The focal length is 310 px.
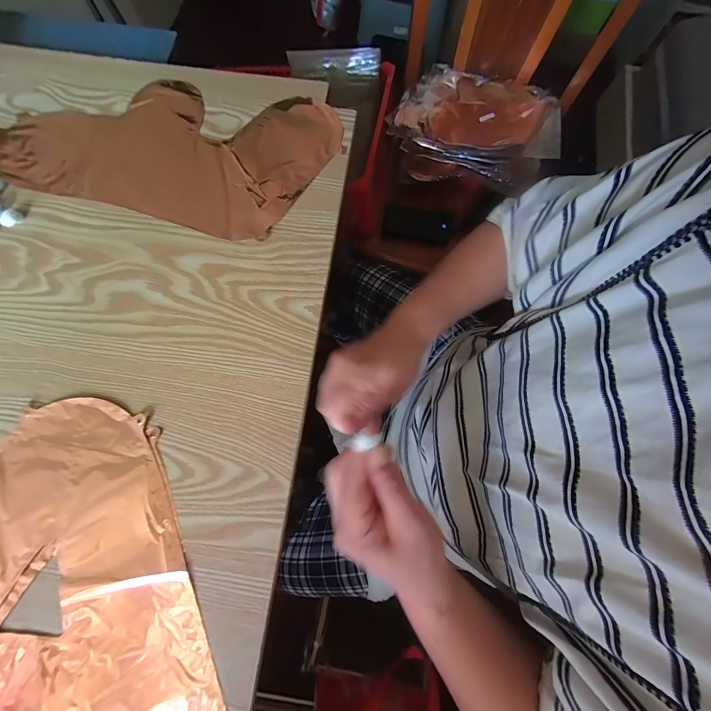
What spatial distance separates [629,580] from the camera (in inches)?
6.90

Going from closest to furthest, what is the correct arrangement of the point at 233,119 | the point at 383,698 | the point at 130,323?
the point at 130,323 < the point at 233,119 < the point at 383,698

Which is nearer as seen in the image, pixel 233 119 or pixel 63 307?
pixel 63 307

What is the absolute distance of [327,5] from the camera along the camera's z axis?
154.2 cm

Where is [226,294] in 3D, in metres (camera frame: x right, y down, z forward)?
(-0.142, -0.068, 0.343)

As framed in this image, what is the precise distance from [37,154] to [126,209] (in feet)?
0.50

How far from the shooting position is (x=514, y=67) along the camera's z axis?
0.78 meters

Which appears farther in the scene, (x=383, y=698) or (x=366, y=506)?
(x=383, y=698)

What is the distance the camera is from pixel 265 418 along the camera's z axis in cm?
31.1

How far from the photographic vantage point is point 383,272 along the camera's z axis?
0.61m

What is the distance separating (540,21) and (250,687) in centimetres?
120.4

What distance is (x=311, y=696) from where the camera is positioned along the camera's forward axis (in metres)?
0.88

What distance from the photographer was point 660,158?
199 millimetres

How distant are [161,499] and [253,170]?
1.236ft

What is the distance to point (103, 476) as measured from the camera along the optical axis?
0.978 feet

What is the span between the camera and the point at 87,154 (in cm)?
39.0

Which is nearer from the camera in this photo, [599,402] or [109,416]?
[599,402]

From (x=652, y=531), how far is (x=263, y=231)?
1.339 feet

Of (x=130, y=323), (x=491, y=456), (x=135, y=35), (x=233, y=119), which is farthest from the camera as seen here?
(x=135, y=35)

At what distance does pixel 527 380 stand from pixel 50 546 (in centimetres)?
45.3

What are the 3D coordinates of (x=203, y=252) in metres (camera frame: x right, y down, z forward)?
(-0.174, -0.118, 0.357)

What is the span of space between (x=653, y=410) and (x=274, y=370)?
0.30 meters

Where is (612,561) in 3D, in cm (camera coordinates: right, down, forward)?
(15.3, 12.2, 18.5)
